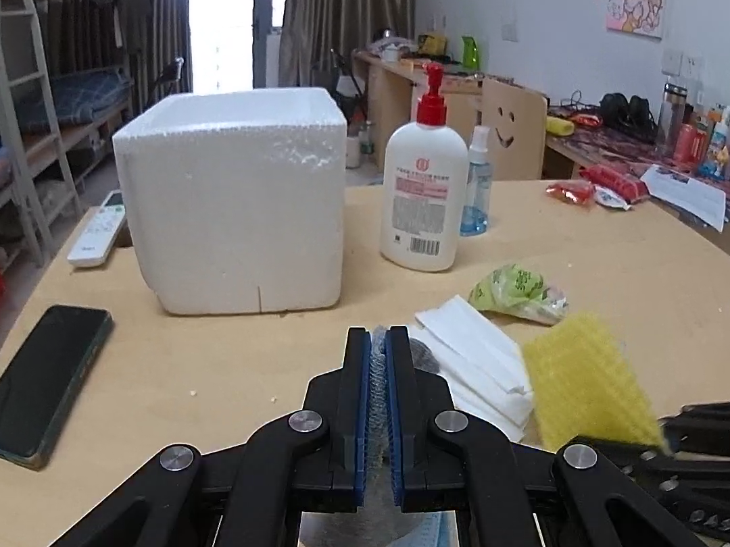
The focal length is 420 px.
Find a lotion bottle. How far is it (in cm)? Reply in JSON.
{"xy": [425, 194], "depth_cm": 38.1}
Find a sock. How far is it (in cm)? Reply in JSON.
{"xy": [353, 535], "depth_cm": 10.3}
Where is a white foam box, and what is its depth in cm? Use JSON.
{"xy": [238, 201], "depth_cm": 29.3}
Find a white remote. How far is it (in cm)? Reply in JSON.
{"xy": [99, 228], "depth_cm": 41.3}
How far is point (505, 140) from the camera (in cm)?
117.1
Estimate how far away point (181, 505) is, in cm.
5.0
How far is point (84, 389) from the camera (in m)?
0.243
